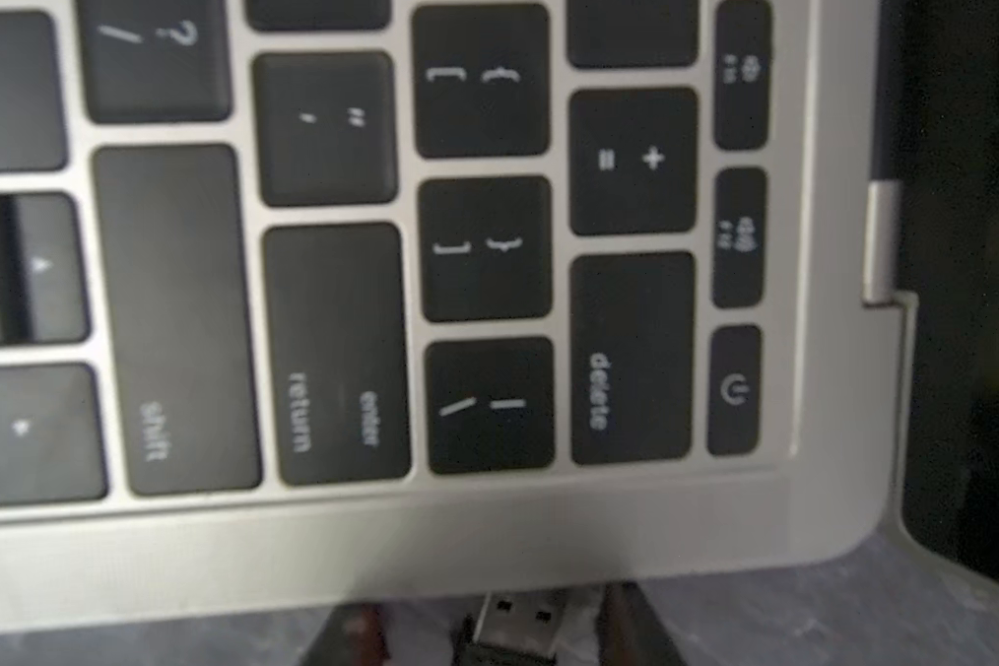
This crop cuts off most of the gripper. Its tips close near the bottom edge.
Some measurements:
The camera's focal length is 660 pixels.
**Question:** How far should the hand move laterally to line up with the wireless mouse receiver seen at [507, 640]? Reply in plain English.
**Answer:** Probably 0.003 m right.

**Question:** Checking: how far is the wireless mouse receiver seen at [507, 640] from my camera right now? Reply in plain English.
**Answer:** It's roughly 0.098 m from the lens.

